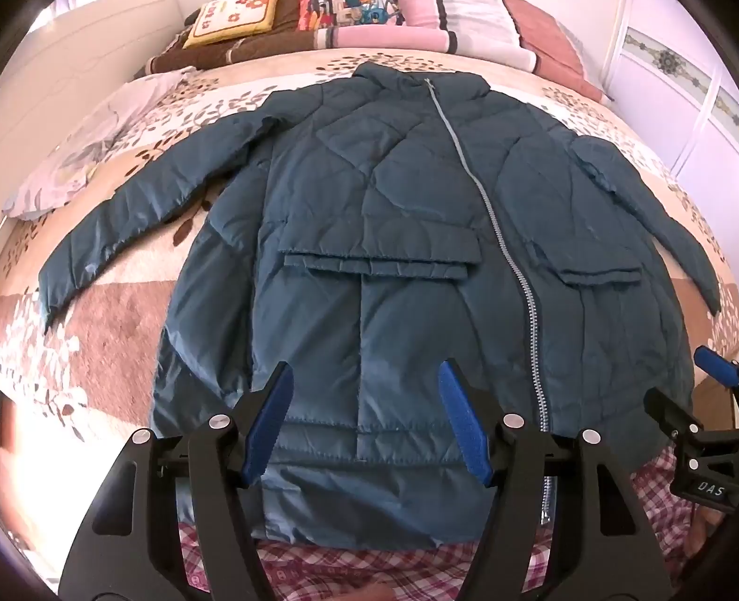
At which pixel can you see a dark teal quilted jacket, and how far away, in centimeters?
(380,240), 19.7 centimeters

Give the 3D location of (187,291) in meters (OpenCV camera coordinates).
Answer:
(-0.130, -0.006, 0.175)

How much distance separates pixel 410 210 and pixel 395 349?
0.393 ft

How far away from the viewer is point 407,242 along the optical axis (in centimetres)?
19.7

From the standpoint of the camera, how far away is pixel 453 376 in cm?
9.7

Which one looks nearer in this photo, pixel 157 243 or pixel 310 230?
pixel 310 230

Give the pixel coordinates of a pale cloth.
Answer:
(79,154)

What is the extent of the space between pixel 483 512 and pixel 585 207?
332 millimetres

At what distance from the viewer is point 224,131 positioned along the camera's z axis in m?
0.270

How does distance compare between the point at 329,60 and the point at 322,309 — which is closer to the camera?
the point at 322,309

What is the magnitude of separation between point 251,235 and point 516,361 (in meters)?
0.217

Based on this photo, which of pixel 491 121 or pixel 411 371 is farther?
pixel 491 121

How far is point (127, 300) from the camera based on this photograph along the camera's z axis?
0.211 metres

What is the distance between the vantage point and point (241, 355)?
170 millimetres

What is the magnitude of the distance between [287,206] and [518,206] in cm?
22.2

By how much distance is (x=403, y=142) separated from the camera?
0.287 meters

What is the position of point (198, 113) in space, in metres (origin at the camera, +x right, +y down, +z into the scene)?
(-0.344, -0.374, 0.410)

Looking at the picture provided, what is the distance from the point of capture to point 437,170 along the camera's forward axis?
0.254 m

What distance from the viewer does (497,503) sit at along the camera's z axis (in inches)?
1.87
